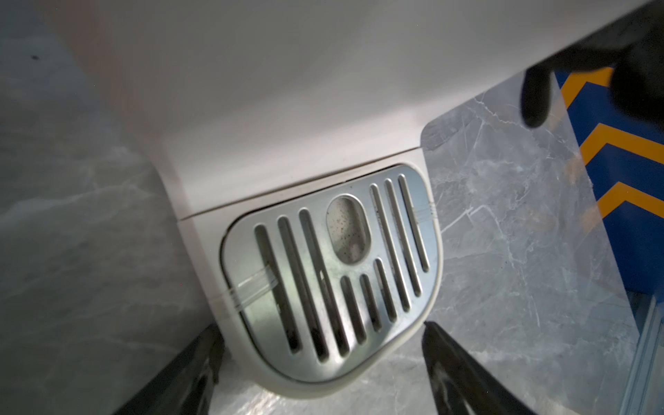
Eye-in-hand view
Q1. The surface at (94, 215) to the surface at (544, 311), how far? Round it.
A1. about 32 cm

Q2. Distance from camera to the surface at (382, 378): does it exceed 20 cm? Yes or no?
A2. no

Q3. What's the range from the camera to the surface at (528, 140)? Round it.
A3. about 22 cm

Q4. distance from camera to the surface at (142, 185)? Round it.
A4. about 9 cm

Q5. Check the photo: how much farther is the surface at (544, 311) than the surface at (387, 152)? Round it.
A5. about 10 cm

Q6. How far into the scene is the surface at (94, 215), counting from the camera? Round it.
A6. about 9 cm

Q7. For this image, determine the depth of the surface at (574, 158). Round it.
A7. about 27 cm

